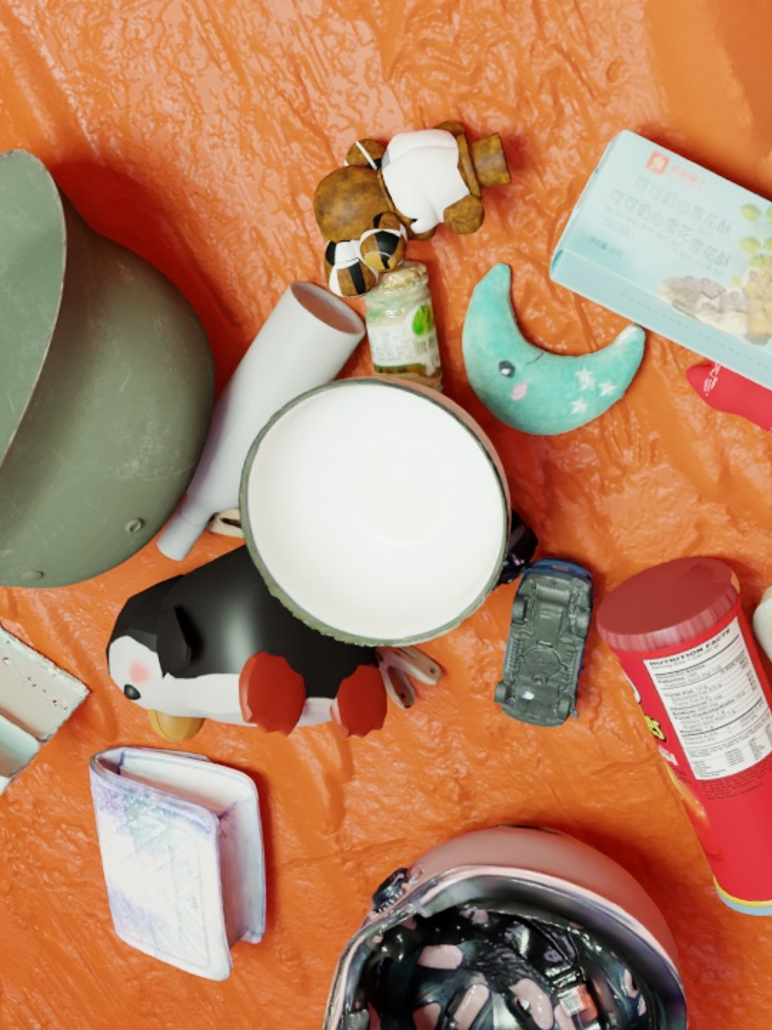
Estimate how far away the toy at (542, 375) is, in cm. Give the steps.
Edge pixels: (466, 313), (628, 388)
Real size ≈ 10.3 cm
Size in the image = √((628 - 466)² + (388 - 313)²) = 179 px
Focal length ≈ 1310 px
Distance = focal length · real size / size in the image = 1310 · 10.3 / 179 = 75.4 cm
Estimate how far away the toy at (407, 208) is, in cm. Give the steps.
Edge pixels: (323, 239), (501, 137)
Real size ≈ 11.1 cm
Size in the image = √((501 - 323)² + (239 - 137)²) = 205 px
Distance = focal length · real size / size in the image = 1310 · 11.1 / 205 = 70.9 cm
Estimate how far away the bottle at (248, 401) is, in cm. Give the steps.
Edge pixels: (336, 295), (164, 553)
Real size ≈ 19.0 cm
Size in the image = √((336 - 164)² + (553 - 295)²) = 310 px
Distance = focal length · real size / size in the image = 1310 · 19.0 / 310 = 80.3 cm
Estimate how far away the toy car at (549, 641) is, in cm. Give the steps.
Edge pixels: (561, 559), (530, 724)
Real size ≈ 10.6 cm
Size in the image = √((561 - 530)² + (724 - 559)²) = 168 px
Distance = focal length · real size / size in the image = 1310 · 10.6 / 168 = 82.7 cm
